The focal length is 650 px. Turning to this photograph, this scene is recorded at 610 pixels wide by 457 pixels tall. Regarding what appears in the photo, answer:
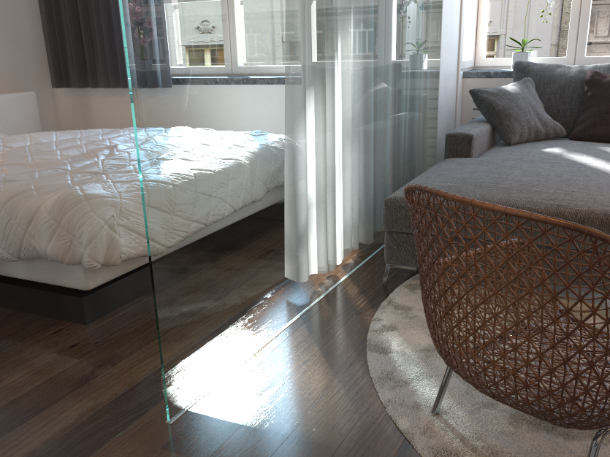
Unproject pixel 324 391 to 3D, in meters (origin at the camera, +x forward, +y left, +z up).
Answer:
(2.01, -0.06, -0.52)

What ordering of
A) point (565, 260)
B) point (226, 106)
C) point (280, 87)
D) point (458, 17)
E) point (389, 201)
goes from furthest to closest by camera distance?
point (458, 17) > point (389, 201) > point (280, 87) > point (226, 106) > point (565, 260)

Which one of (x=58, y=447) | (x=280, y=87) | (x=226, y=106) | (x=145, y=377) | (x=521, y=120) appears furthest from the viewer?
(x=521, y=120)

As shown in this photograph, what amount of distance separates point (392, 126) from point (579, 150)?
105cm

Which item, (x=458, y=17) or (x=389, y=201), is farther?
(x=458, y=17)

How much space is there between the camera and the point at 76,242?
2.41 meters

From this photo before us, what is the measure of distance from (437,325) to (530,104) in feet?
8.83

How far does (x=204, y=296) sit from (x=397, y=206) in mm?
1111

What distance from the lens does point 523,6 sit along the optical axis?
5722cm

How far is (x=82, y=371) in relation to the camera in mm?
2186

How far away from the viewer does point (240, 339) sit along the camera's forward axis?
2190mm

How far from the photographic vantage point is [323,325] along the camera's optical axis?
8.19 feet

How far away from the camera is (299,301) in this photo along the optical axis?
8.49 feet

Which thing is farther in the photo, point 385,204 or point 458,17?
point 458,17

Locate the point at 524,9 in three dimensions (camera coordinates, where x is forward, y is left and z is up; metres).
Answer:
(57.21, -18.76, 18.66)

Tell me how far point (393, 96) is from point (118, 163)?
1.41 metres

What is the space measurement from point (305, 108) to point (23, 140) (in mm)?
1889

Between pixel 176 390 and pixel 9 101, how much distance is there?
3553 millimetres

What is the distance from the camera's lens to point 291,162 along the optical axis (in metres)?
2.41

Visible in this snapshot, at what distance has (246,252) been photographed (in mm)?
2174

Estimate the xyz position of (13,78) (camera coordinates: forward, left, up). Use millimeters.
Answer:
(5170, 2302, 1180)

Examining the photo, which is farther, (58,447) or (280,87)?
(280,87)

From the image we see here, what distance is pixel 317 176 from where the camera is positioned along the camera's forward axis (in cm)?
262
